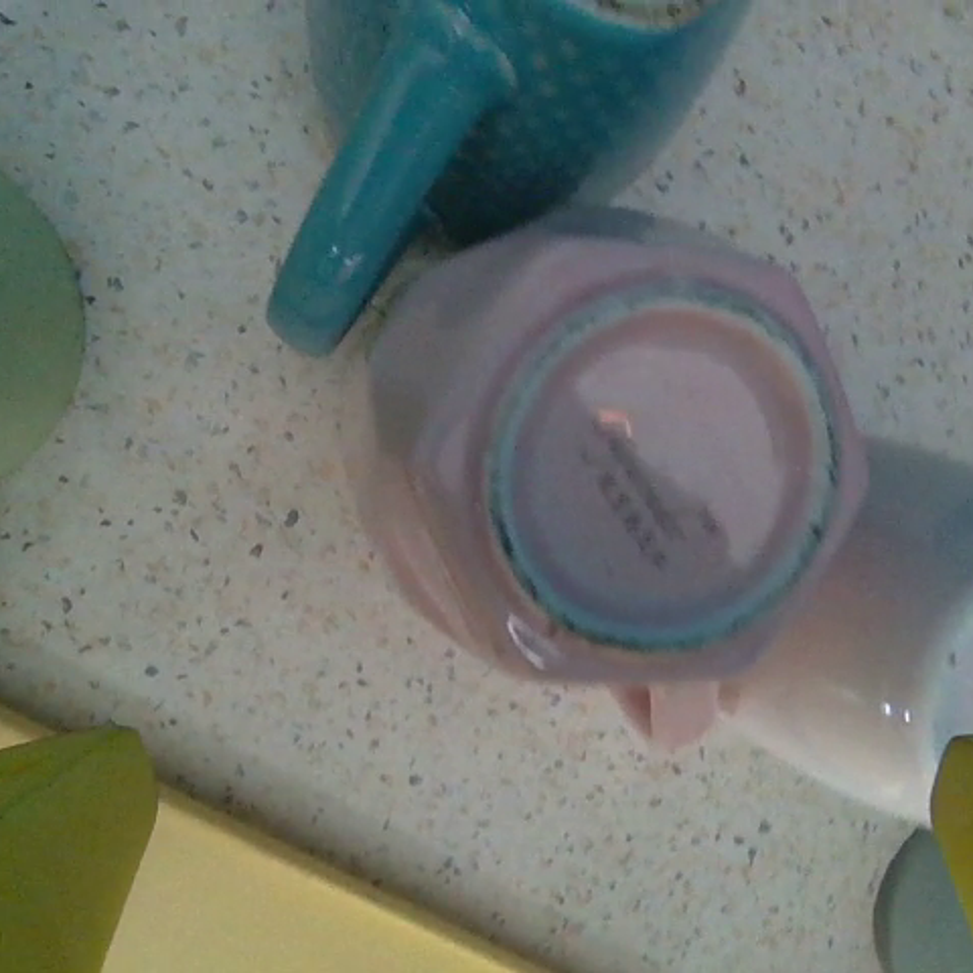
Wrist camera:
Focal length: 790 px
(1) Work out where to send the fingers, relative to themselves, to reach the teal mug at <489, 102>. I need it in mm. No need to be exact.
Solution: Left by 8 mm / up by 71 mm / forward by 59 mm.
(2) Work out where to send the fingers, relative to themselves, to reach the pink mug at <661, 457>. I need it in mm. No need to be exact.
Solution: Right by 15 mm / up by 32 mm / forward by 21 mm.
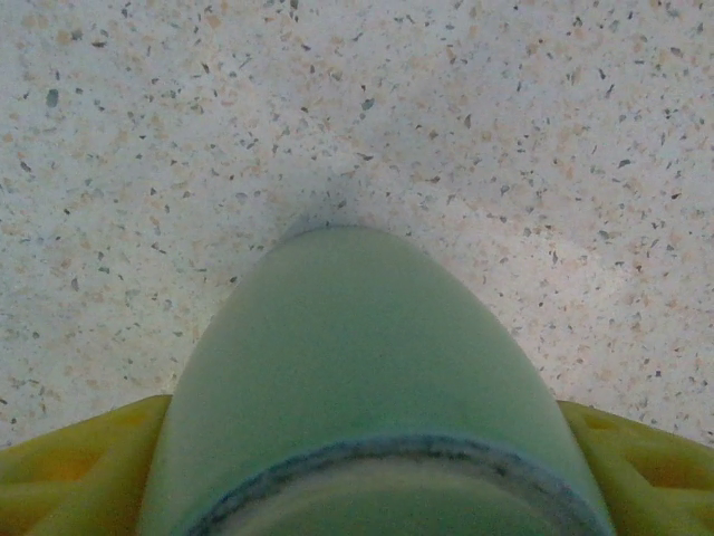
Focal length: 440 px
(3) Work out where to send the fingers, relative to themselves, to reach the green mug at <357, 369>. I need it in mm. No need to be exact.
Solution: Left by 1 mm / up by 36 mm / back by 24 mm.
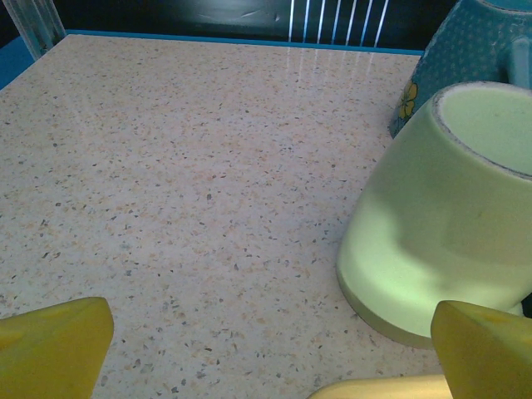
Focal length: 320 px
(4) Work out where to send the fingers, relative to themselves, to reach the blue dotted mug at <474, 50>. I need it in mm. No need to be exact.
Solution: Right by 123 mm / up by 65 mm / forward by 151 mm.
